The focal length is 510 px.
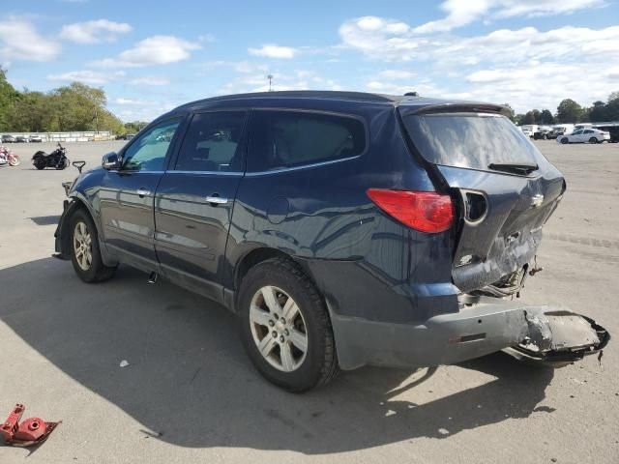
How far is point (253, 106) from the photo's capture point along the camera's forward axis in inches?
145

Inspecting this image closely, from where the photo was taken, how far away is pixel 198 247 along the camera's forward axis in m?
3.84

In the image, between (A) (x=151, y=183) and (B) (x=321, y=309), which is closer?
(B) (x=321, y=309)

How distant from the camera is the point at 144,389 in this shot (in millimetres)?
3320

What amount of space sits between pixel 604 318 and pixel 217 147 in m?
3.58

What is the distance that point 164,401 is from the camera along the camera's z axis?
3.17m

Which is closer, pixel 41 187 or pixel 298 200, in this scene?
pixel 298 200

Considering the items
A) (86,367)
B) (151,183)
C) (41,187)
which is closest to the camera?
(86,367)

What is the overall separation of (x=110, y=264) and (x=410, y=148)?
142 inches

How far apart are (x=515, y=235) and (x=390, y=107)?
1.17 meters

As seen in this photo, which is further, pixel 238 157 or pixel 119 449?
pixel 238 157

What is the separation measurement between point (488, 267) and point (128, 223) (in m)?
3.19

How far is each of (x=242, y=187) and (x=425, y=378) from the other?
1782 mm

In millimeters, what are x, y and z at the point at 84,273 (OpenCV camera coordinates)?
(-2408, 440, 5496)

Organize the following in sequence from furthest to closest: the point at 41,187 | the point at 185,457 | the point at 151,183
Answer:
the point at 41,187 > the point at 151,183 > the point at 185,457

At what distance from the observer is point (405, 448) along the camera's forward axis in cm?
273

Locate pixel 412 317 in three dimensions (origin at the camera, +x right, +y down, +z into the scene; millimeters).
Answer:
(538, 447, 2682)

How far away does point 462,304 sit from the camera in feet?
9.20

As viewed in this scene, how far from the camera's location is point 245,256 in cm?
346

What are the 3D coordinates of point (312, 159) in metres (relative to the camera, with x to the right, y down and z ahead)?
(0.02, -0.44, 3.12)

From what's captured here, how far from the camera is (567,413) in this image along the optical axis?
120 inches

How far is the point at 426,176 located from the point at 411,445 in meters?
1.44

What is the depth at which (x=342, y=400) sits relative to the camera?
3.21 metres
